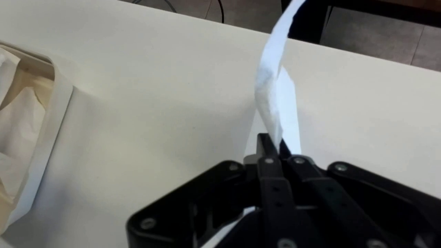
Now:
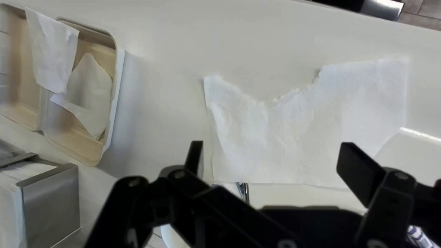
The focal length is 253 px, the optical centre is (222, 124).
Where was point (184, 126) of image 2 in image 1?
[134, 188]
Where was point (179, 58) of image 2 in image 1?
[139, 99]
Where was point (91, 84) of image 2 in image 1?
[23, 125]
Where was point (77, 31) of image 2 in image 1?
[17, 58]
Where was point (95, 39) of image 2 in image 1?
[41, 70]
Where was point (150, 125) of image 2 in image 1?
[90, 184]
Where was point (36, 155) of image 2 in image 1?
out of view
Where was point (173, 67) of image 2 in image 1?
[130, 110]
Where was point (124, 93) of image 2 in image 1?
[64, 139]
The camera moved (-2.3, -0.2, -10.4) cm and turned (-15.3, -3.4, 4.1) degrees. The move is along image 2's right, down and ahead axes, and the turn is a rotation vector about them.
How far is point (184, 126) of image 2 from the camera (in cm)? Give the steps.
Match in image 1: (134, 188)
Lens distortion: small
With the camera's turn undone = (134, 188) rotated by (15.3, 3.4, -4.1) degrees = (155, 124)
Parallax in x = 155 - 184 = -29 px
Pixels from centre = 155 - 222 = -67 px
Depth = (focal length * move right - pixels from centre * move ahead) / parallax = (253 * (-2.3) - (-67) * (-10.4)) / (-29) = (-581.9 - 696.8) / (-29) = -1278.7 / (-29) = 44.1 cm
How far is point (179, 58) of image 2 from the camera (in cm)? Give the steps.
Match in image 1: (139, 99)
Lens distortion: small
With the camera's turn undone = (139, 99) rotated by (15.3, 3.4, -4.1) degrees = (147, 34)
Parallax in x = 147 - 179 = -32 px
Pixels from centre = 147 - 222 = -75 px
Depth = (focal length * move right - pixels from centre * move ahead) / parallax = (253 * (-2.3) - (-75) * (-10.4)) / (-32) = (-581.9 - 780) / (-32) = -1361.9 / (-32) = 42.6 cm
